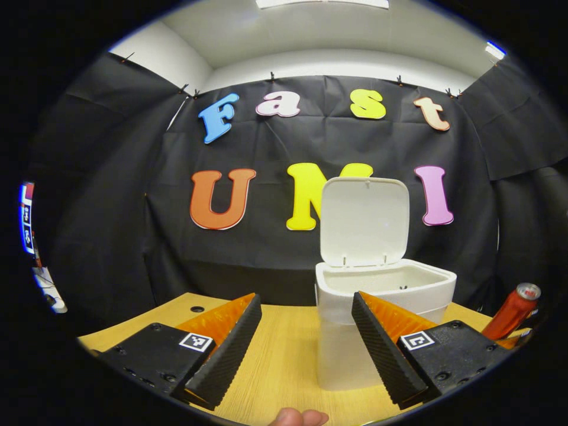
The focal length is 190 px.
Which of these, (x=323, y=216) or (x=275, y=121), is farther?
(x=275, y=121)

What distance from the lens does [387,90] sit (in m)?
0.719

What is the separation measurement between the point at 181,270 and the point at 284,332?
0.510 m

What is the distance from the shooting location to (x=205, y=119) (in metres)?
0.812

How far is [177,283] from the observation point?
0.684m

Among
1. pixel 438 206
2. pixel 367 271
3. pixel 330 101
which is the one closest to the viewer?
pixel 367 271

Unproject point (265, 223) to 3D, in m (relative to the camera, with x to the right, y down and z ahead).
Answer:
(-0.069, 0.045, 0.693)

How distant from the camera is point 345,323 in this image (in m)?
0.164

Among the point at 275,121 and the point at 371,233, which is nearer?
the point at 371,233

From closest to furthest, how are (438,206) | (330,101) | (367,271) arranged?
(367,271)
(438,206)
(330,101)

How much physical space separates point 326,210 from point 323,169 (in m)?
0.408

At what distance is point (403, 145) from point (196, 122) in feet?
3.343

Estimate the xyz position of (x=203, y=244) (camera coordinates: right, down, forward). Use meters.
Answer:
(-0.321, 0.135, 0.687)

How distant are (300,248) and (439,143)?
2.795ft

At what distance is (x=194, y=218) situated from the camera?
72.4cm

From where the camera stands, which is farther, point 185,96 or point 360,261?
point 185,96

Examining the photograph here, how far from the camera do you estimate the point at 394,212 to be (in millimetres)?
329

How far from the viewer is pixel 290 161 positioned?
2.399ft

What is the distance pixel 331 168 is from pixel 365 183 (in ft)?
1.275

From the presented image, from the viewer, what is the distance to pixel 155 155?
753mm

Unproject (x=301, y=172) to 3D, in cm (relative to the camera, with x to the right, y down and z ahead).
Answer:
(6.4, -17.7, 70.8)

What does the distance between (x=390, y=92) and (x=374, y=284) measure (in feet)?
3.572

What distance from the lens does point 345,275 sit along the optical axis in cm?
31.7
